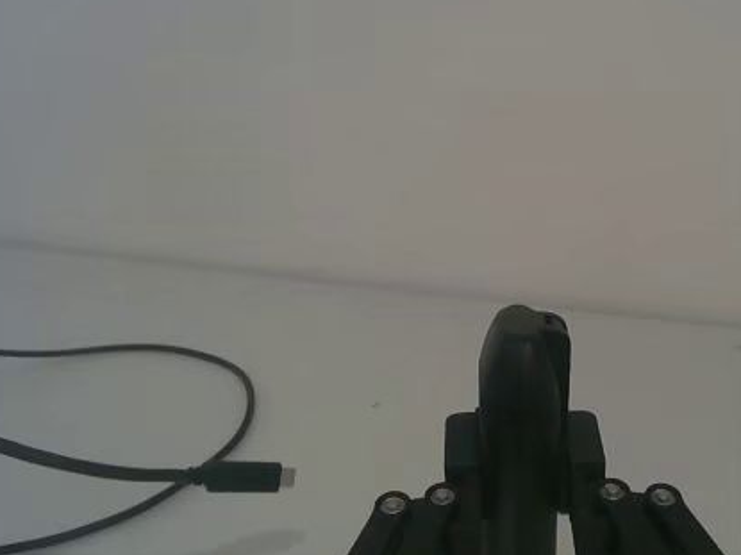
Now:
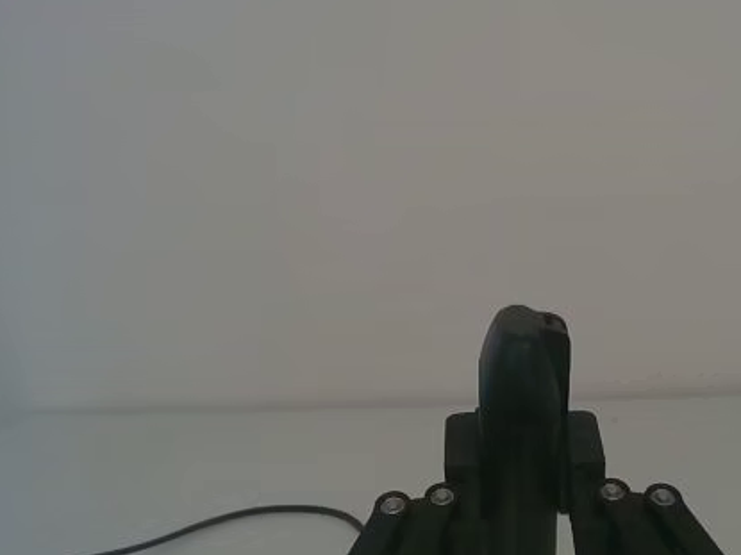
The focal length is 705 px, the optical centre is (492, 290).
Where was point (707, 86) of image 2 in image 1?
[676, 5]
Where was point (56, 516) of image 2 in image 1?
out of view
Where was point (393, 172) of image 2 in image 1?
[345, 32]
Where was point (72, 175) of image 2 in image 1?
out of view
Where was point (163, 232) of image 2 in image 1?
[86, 51]
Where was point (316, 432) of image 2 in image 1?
[228, 287]
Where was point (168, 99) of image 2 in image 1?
out of view
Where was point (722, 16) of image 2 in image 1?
out of view
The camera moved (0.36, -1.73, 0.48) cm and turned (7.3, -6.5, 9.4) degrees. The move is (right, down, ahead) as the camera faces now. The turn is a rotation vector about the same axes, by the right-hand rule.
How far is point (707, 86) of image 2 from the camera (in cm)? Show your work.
In image 1: (676, 5)
Lens distortion: small
With the camera's turn undone = (676, 5) rotated by (-7.3, 6.5, -9.4) degrees = (712, 65)
Shift in y = 65 - 86 = -21 px
Pixels from centre = 65 - 290 = -225 px
Depth = (focal length * move down - pixels from centre * move ahead) / shift = (705 * (-1.73) - (-225) * 0.48) / (-21) = (-1219.65 - (-108)) / (-21) = -1111.65 / (-21) = 52.9 cm
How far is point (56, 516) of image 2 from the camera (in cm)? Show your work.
In image 1: out of view, so can't triangulate
Depth by eye ~ 52.3 cm
